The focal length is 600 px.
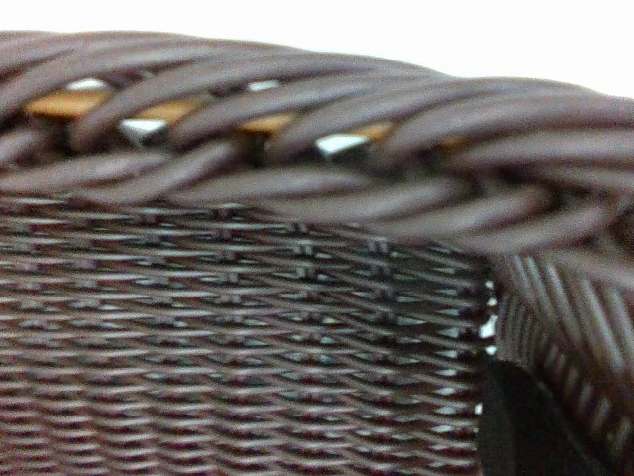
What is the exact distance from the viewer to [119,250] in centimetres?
15.6

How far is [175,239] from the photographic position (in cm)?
15.4

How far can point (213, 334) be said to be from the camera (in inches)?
6.36

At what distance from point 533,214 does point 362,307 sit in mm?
66

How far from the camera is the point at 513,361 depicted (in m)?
0.136

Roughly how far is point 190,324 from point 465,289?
0.236ft

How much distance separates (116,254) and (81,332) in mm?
28

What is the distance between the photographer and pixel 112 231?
0.509 ft

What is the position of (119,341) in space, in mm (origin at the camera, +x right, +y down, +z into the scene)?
(-53, 27, 167)

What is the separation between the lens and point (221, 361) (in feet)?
0.538

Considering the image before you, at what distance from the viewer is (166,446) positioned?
17.4 centimetres

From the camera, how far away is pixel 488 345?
0.494 feet

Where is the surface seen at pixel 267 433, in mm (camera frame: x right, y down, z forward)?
(-12, 53, 167)

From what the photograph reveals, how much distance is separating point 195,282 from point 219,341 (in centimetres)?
1.8

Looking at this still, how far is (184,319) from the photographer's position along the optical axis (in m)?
0.162

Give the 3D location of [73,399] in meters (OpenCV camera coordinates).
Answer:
(-0.068, 0.045, 0.174)

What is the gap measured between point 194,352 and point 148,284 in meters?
0.022

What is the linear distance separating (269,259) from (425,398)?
0.053m
